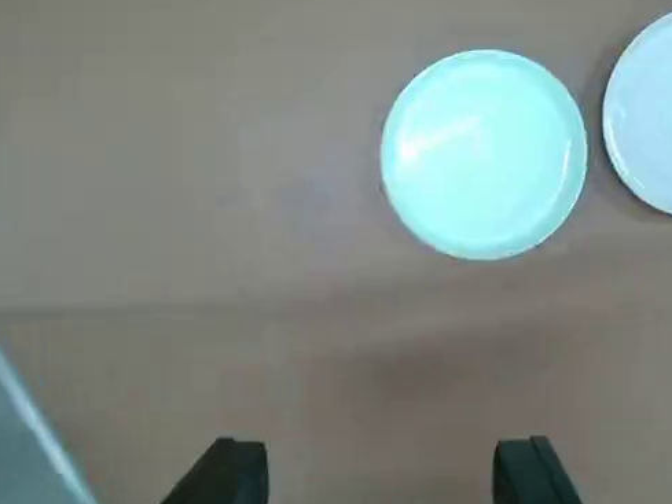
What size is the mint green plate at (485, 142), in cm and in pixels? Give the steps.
True span ≈ 18.8 cm
Edge pixels: (483, 51), (483, 258)
Apparent span = 258 - 51 = 207 px
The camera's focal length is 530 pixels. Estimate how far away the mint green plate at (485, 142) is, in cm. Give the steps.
Depth = focal length * true span / apparent span = 530 * 18.8 / 207 = 48.1 cm
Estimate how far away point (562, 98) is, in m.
0.482
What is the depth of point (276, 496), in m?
0.534
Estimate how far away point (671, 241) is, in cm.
50.8
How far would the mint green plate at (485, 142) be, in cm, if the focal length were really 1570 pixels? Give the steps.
Depth = focal length * true span / apparent span = 1570 * 18.8 / 207 = 142.6 cm
